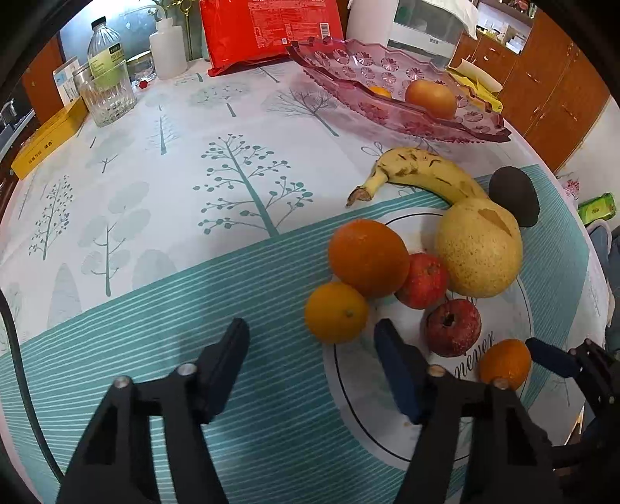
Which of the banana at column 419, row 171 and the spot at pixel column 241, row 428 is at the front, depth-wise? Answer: The spot at pixel column 241, row 428
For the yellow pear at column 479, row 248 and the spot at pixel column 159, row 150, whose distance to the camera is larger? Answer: The spot at pixel column 159, row 150
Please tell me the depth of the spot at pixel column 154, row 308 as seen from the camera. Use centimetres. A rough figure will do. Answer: 12 centimetres
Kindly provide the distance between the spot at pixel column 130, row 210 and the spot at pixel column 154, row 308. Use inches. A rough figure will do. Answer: 4 inches
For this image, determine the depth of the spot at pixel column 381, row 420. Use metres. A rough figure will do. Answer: 0.11 metres
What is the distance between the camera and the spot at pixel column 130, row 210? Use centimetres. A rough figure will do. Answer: 15 centimetres
